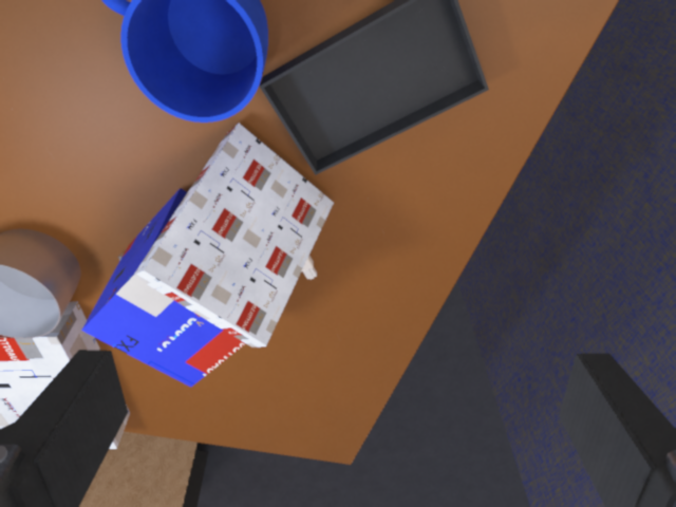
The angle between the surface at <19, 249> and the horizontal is 86 degrees.
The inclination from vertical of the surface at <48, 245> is 6 degrees.
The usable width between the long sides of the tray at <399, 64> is 90 mm.
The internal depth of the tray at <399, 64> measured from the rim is 23 mm.
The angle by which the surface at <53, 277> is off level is 87 degrees.
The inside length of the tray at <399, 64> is 164 mm.
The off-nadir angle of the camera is 37 degrees.
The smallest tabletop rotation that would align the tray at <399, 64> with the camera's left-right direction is 28 degrees.
